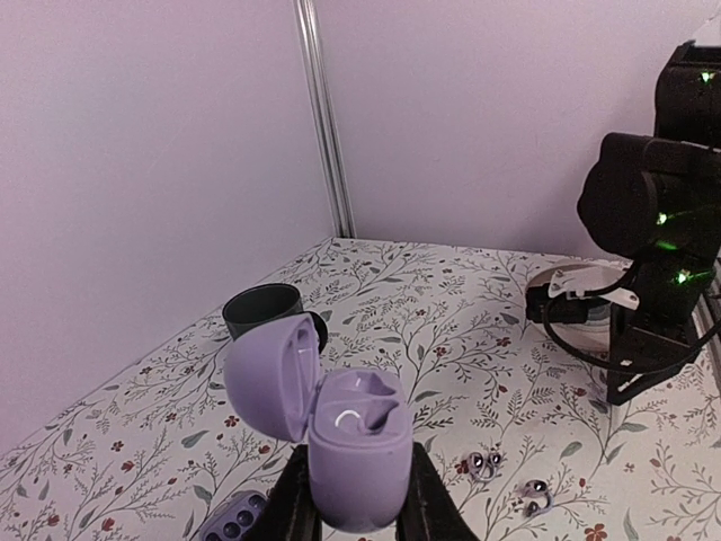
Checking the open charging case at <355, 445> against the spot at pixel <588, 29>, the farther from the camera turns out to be the spot at pixel <588, 29>.
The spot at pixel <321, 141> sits 0.79 metres from the camera.
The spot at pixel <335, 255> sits 0.75 metres from the camera.
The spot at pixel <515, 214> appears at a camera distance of 0.65 metres.
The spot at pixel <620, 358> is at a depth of 0.24 metres.
